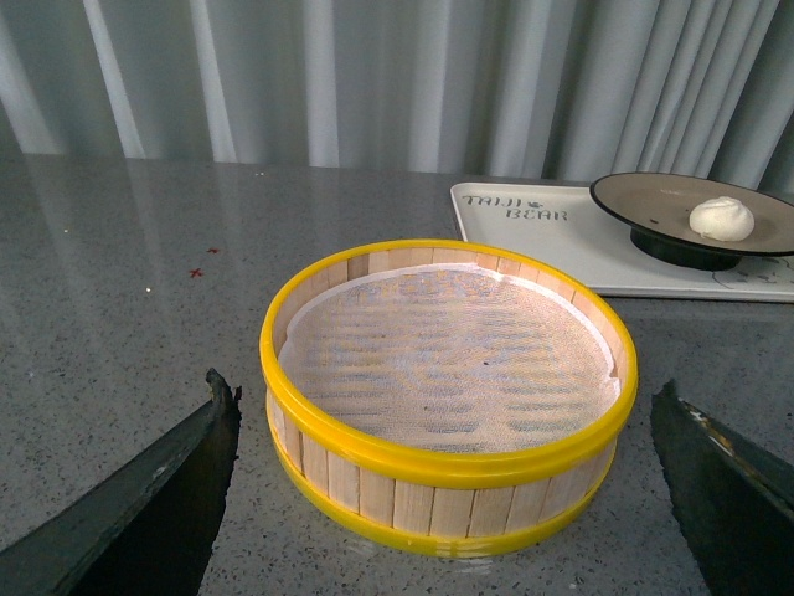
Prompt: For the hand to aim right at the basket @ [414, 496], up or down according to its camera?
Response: down

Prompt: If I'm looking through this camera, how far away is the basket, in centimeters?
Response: 21.7

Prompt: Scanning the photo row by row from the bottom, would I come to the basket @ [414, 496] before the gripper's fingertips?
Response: yes

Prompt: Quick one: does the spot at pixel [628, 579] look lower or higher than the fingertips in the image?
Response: lower

